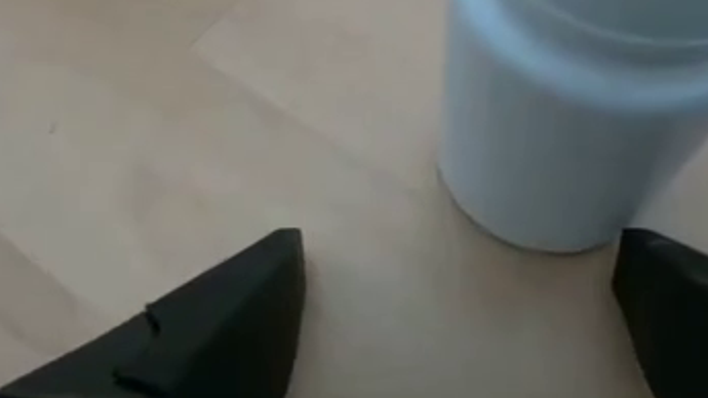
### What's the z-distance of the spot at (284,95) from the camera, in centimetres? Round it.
Roughly 12 centimetres

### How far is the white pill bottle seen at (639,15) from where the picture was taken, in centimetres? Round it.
Roughly 5 centimetres

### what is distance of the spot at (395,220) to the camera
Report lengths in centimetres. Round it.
Roughly 11 centimetres

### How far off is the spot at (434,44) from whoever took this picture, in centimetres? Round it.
Roughly 12 centimetres

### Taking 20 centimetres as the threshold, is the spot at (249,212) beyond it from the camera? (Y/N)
N

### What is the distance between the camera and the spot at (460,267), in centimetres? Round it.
Roughly 10 centimetres

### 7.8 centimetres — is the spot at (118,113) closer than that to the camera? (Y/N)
N

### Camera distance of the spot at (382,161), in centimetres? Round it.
Roughly 11 centimetres

